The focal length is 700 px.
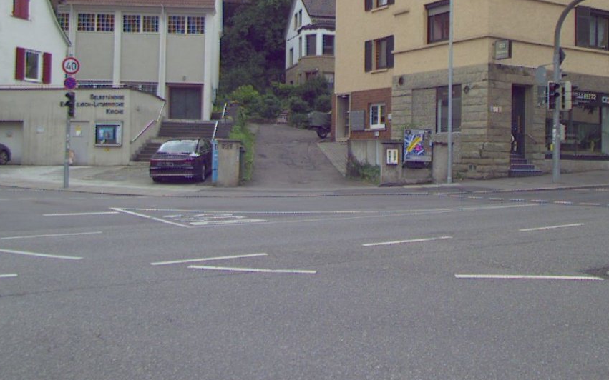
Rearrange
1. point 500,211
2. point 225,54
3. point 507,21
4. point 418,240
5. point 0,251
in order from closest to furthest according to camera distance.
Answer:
point 0,251, point 418,240, point 500,211, point 507,21, point 225,54

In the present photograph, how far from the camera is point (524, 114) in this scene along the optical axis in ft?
82.8

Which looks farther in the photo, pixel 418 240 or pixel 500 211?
pixel 500 211

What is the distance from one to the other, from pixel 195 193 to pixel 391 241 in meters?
10.1

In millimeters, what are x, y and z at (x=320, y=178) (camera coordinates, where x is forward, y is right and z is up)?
(24261, 535, 418)

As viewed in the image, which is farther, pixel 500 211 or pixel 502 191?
pixel 502 191

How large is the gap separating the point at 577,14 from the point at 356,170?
1015 cm

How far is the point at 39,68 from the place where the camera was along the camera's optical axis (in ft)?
123

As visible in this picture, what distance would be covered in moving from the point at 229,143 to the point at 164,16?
2726cm

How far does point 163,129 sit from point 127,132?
376 cm

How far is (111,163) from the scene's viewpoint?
28400 mm

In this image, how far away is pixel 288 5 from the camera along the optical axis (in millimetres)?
59775

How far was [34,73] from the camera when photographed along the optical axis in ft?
122

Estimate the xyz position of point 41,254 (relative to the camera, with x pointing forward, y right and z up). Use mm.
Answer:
(8659, -3226, -756)

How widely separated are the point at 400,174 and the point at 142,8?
101 feet

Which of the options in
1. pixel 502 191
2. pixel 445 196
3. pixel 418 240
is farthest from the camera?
pixel 502 191

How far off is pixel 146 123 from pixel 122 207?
19.5 metres

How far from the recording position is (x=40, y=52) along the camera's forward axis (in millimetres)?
37316

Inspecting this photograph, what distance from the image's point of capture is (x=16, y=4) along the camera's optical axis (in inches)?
1404

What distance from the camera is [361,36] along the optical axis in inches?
1396

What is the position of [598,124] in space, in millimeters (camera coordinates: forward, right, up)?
(27957, 11614, 2510)

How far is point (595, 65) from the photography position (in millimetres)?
26954

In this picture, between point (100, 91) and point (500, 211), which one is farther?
point (100, 91)
